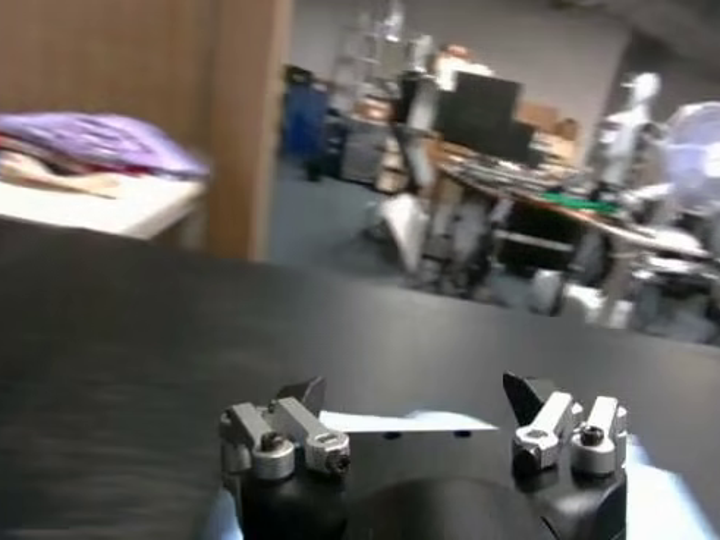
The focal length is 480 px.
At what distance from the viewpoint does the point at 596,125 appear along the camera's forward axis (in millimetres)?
6137

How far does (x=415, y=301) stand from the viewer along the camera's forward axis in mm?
581

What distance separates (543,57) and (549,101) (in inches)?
22.16

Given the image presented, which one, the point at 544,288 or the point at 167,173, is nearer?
the point at 167,173

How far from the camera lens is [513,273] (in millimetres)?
3744

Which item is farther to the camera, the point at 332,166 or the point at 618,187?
the point at 332,166

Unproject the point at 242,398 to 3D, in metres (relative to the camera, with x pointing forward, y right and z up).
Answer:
(0.345, -0.081, -0.090)

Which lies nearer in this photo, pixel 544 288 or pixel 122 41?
pixel 122 41

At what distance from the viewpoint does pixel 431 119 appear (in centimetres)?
287.1

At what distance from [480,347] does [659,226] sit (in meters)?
1.49

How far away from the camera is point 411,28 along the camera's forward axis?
6.57 m

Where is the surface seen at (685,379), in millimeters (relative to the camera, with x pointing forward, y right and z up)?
(520, 373, -125)

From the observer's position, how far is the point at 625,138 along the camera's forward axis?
2467 mm

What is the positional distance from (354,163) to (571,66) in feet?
10.21

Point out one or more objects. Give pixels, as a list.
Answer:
- shirt [383,424]

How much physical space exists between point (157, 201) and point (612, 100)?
6658 mm

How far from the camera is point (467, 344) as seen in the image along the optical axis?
49.8 centimetres

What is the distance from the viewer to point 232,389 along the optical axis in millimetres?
351
